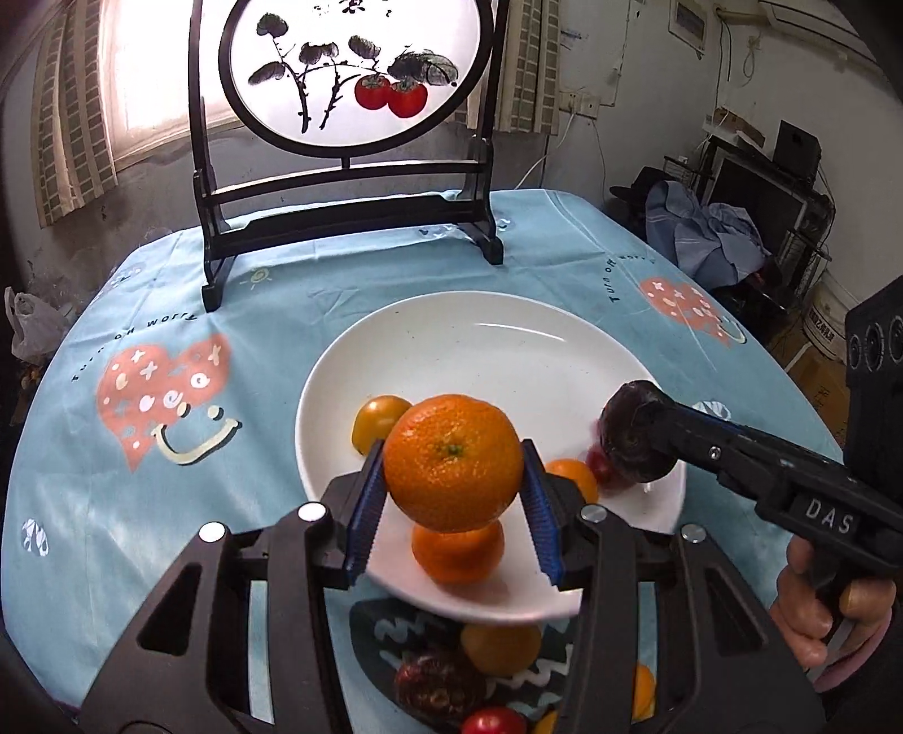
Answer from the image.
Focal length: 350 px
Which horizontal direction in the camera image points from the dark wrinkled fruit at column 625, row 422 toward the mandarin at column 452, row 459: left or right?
Left.

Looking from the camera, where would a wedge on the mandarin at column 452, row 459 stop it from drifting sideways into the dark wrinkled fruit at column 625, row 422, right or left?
Right.

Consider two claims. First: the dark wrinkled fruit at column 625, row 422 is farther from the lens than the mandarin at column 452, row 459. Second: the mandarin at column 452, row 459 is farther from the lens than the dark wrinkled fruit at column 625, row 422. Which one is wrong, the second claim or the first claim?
The second claim.

